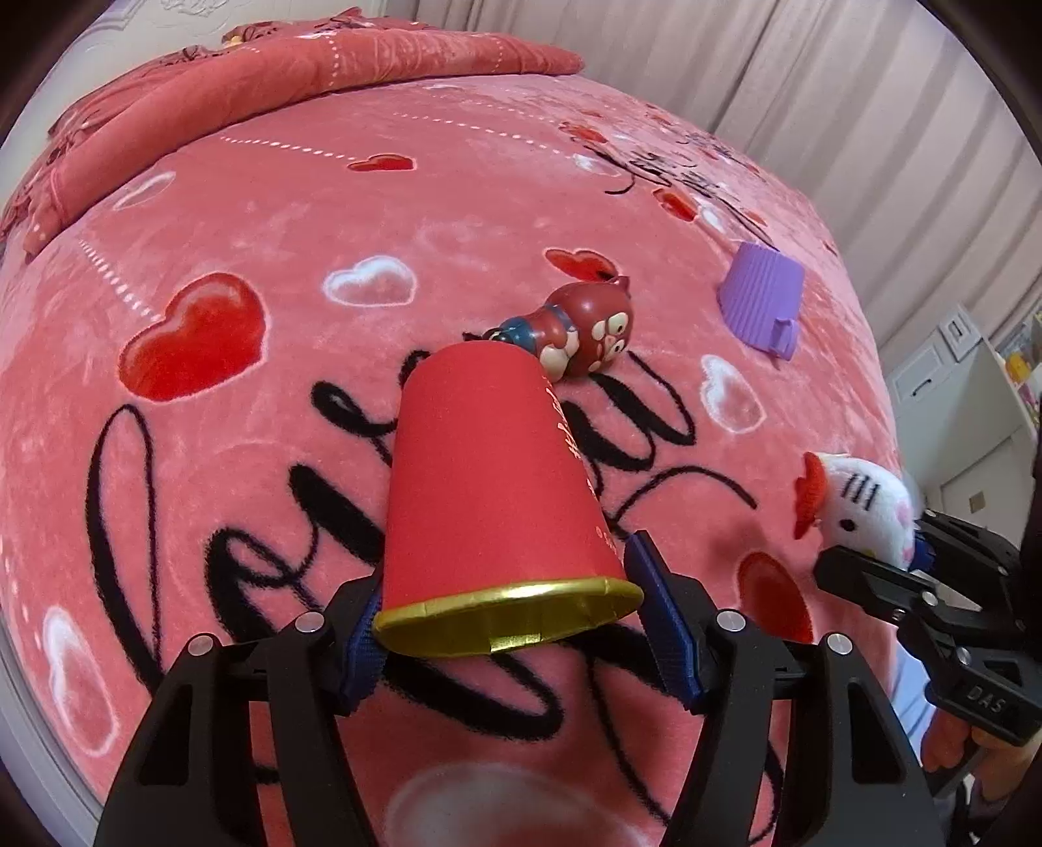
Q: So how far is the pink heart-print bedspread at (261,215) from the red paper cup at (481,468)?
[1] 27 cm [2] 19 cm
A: 1
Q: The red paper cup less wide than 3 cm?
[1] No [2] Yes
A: 1
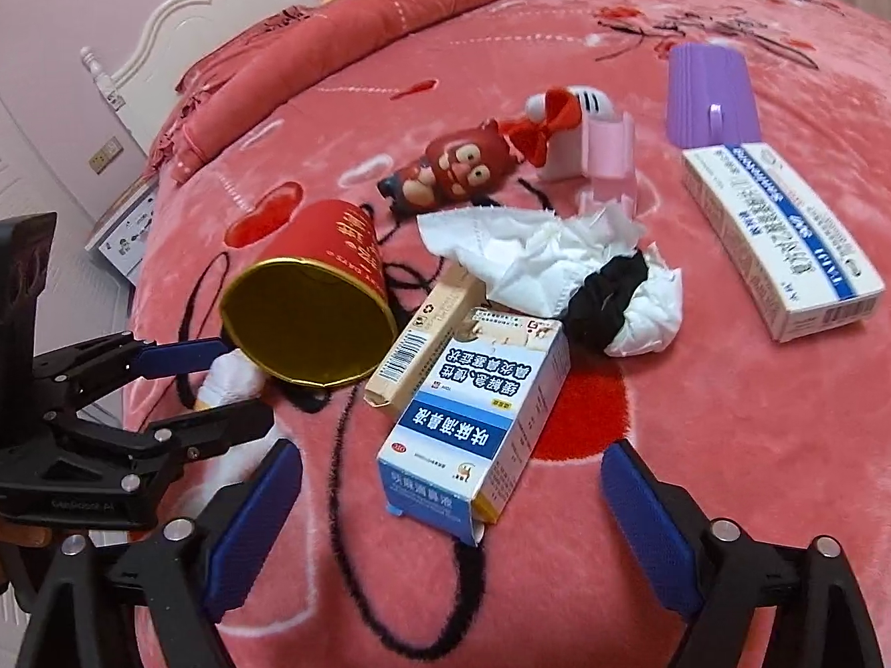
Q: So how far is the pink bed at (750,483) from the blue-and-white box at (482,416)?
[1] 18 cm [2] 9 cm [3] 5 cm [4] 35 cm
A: 2
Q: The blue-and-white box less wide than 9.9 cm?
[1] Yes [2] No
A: 1
